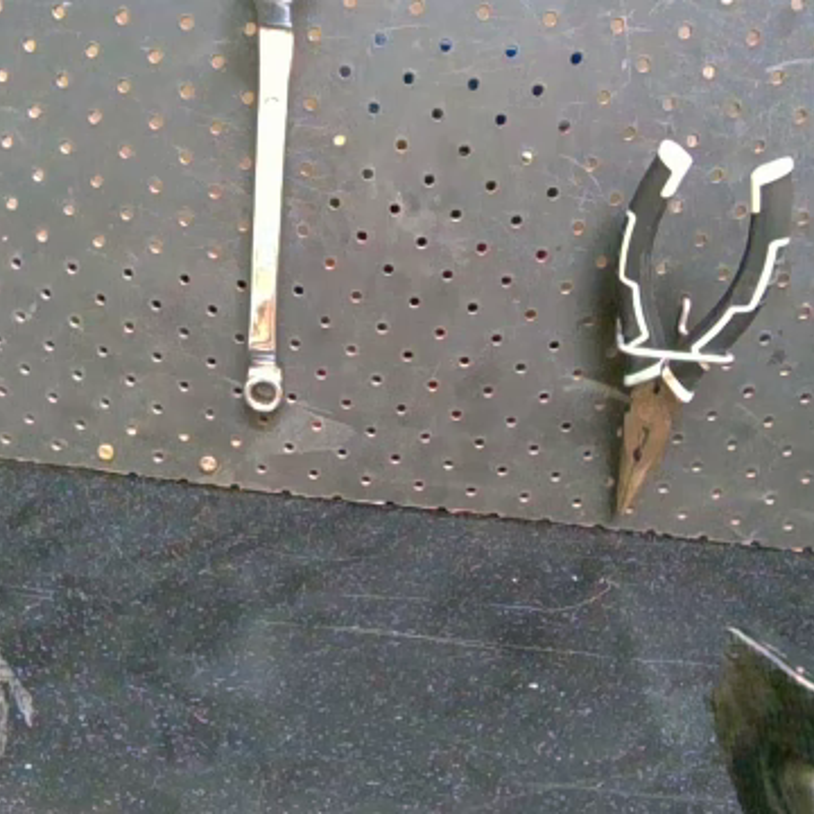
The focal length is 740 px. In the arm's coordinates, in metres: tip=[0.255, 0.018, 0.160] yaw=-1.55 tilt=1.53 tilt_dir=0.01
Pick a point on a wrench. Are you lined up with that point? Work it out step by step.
Wrench: at (263, 204)
Going straight down, the gripper lands: below the picture
Error right in the picture ~ -0.048 m
Error up in the picture ~ 0.245 m
Picture right, in the arm's axes = (cos(yaw), sin(yaw)) = (cos(-1.55), sin(-1.55)) = (0.021, -1.000)
Picture up, in the arm's axes = (-sin(yaw), cos(yaw)) = (1.000, 0.021)
Move = error right * picture right + error up * picture up = -0.048 * (0.021, -1.000) + 0.245 * (1.000, 0.021) = (0.244, 0.053) m
Target = tip + move = (0.255, 0.018) + (0.244, 0.053) = (0.499, 0.071) m
Length of the move = sqrt(0.244**2 + 0.053**2) = 0.250 m
Lined up (within 0.02 m)? 0.250 >= 0.02, so no
